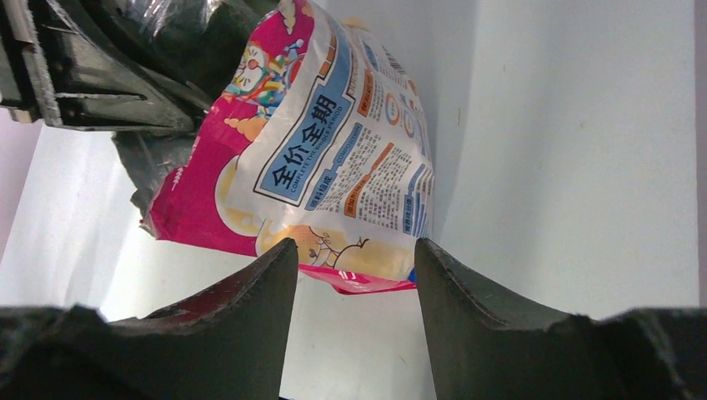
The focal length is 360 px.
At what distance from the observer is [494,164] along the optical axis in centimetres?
43.6

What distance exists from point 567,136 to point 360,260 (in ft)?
1.00

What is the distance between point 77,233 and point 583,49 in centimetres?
84.2

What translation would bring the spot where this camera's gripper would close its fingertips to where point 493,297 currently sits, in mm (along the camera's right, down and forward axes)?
(33, 5, -66)

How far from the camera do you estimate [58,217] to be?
662mm

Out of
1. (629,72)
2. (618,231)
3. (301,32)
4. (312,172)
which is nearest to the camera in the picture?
(301,32)

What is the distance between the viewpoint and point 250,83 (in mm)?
176

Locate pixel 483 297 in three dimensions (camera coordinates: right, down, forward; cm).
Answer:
(2.9, 2.3, 8.3)

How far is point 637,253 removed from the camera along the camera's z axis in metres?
0.37

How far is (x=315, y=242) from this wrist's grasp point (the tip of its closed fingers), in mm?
116

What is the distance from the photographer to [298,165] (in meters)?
0.22

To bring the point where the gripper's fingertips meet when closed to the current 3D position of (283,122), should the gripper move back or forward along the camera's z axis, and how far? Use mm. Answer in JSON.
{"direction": "forward", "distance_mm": 50}

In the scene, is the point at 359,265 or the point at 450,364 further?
the point at 359,265

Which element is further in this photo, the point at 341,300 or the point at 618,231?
the point at 341,300

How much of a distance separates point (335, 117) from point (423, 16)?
374 mm

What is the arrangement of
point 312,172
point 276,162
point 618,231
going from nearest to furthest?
1. point 276,162
2. point 312,172
3. point 618,231

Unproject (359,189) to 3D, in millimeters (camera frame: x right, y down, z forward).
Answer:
(2, -9, 283)

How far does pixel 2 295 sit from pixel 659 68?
3.566ft

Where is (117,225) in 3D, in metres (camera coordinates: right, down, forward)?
(-0.411, 0.043, 0.611)

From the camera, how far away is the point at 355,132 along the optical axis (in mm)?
241

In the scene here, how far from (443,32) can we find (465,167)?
198mm

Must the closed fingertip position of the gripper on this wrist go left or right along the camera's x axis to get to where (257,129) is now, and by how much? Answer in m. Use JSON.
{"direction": "left", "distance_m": 0.052}

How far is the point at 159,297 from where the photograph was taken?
0.55 meters

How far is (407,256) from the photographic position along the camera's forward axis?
31.9 cm

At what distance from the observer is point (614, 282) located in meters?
0.37

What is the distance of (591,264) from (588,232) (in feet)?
0.11

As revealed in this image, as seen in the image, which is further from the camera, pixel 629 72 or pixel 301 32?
pixel 629 72
